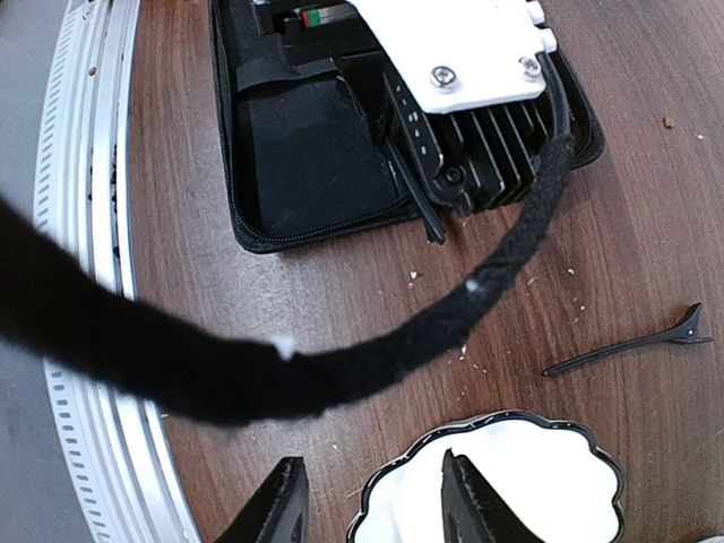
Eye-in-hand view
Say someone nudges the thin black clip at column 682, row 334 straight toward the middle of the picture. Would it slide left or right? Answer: Left.
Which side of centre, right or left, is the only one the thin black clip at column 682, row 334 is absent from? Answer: Left.
